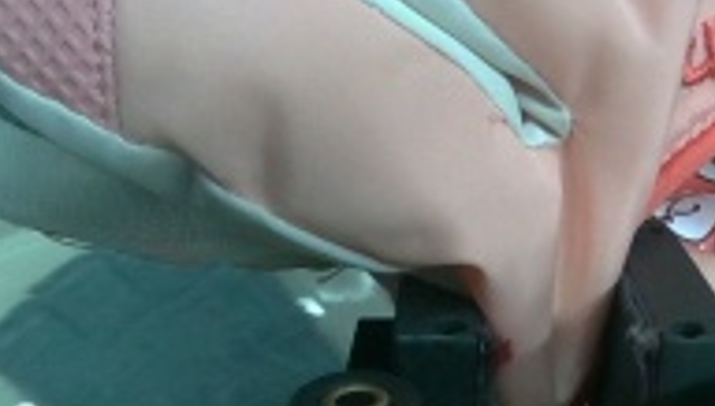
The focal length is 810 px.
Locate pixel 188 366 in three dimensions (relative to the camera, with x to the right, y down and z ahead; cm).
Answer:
(-6.0, 6.0, 29.8)

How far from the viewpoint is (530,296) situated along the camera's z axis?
8.4cm

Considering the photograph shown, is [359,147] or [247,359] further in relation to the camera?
[247,359]

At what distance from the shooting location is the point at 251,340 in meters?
0.305

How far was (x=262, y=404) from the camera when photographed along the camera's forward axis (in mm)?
293

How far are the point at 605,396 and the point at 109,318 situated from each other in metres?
0.249

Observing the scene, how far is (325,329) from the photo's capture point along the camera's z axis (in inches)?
12.23

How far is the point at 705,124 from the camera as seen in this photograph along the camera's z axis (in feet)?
0.280

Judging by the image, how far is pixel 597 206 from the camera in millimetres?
82

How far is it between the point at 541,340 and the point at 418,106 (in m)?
0.030

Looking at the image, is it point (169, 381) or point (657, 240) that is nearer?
point (657, 240)

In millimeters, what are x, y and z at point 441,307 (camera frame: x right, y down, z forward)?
(9, 11, 83)

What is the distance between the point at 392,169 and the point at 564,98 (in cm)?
1.9

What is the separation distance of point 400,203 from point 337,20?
1.8 centimetres

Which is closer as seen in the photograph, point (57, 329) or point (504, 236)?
point (504, 236)

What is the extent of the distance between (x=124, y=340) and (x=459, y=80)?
9.78 inches

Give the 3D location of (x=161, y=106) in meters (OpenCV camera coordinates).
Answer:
(-0.017, -0.009, 0.075)

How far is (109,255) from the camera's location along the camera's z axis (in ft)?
1.039

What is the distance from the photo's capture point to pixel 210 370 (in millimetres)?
298

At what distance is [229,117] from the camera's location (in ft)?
0.249

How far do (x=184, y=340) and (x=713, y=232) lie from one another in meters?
0.240
